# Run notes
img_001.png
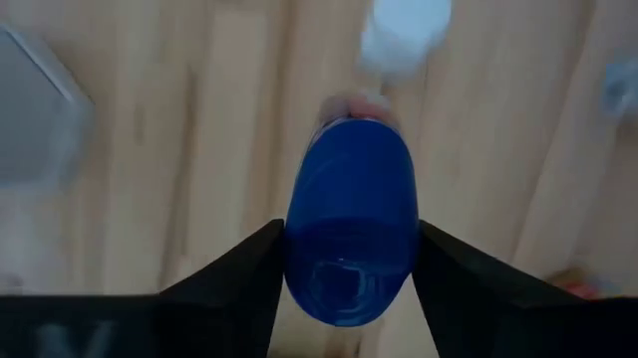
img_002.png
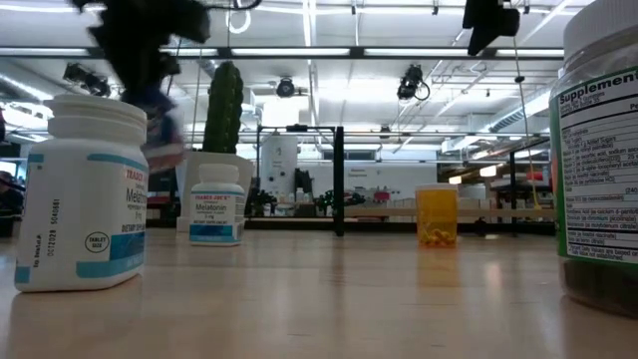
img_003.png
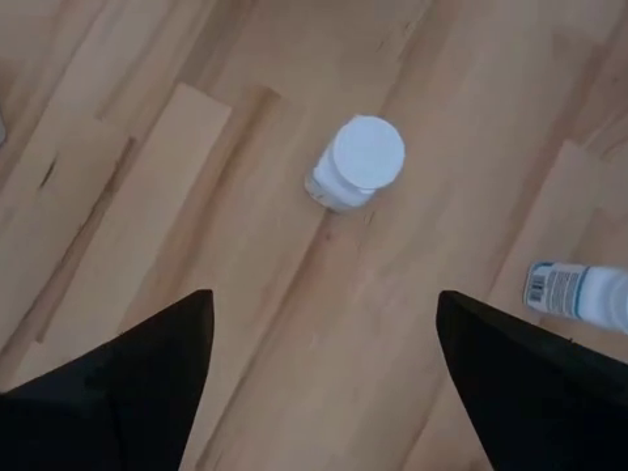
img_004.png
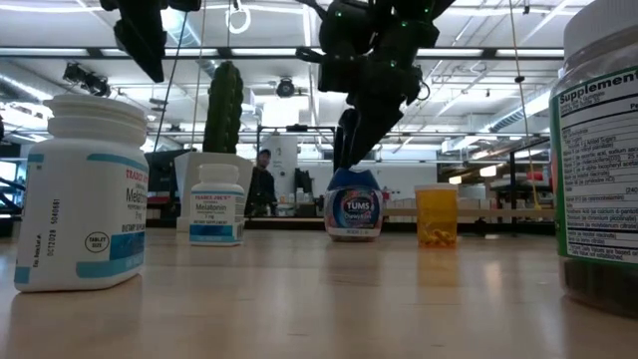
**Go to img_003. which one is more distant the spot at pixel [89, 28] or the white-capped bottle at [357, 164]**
the spot at pixel [89, 28]

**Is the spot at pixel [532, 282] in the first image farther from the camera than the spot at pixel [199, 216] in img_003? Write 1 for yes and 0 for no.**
0

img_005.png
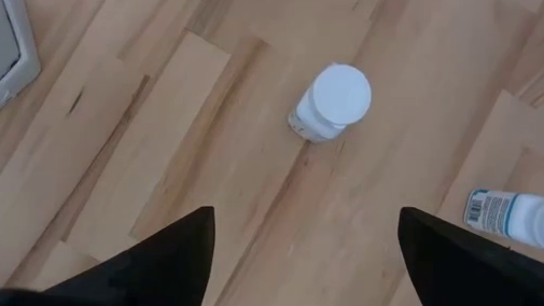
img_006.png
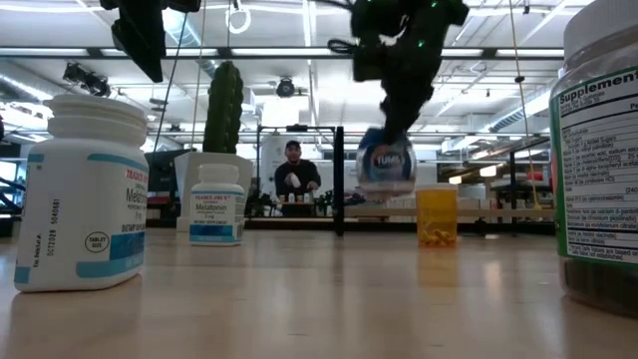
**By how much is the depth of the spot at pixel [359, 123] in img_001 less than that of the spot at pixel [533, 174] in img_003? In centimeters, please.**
23.1 cm

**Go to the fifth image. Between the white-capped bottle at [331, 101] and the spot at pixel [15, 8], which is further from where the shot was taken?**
the spot at pixel [15, 8]

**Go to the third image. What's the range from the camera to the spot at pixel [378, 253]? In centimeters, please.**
31.4 cm

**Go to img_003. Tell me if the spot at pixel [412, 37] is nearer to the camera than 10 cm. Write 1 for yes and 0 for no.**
0

